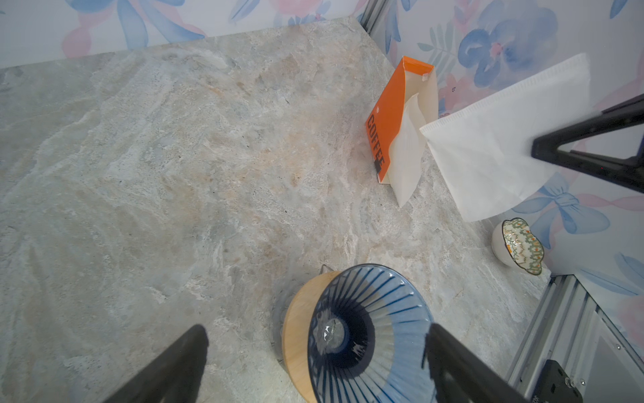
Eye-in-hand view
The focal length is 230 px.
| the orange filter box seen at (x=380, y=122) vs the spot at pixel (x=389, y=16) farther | spot at pixel (x=389, y=16) |
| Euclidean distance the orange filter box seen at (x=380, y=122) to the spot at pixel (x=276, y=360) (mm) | 364 |
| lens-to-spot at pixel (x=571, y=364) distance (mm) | 404 |
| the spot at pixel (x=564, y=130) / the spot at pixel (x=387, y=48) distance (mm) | 545 |
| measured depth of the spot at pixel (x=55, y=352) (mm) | 209 |
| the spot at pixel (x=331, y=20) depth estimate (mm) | 526 |
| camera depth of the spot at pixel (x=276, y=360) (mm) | 263 |
